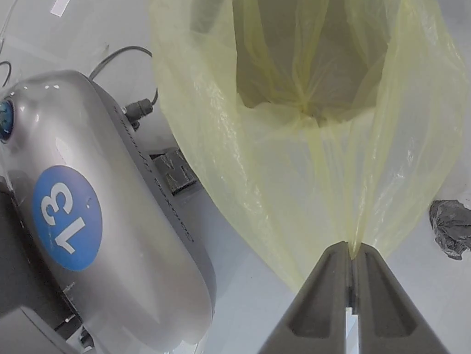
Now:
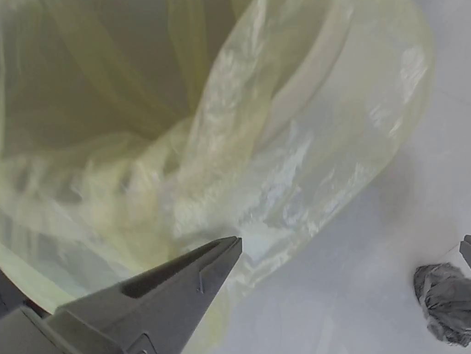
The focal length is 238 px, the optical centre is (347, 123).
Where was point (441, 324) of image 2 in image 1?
[445, 236]
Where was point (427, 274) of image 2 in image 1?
[440, 205]
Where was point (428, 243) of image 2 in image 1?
[444, 185]
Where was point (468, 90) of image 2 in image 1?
out of view
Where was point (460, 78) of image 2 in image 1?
out of view
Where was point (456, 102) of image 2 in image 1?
out of view
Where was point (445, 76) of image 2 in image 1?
out of view
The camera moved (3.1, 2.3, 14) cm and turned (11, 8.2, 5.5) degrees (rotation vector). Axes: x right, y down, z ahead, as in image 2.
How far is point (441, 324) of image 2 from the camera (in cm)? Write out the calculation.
Same point in image 1: (445, 236)
Lens distortion: too large to triangulate
Depth ≈ 19.7 cm
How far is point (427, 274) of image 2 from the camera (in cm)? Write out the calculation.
Same point in image 1: (440, 205)
Lens distortion: too large to triangulate
Depth ≈ 26.3 cm
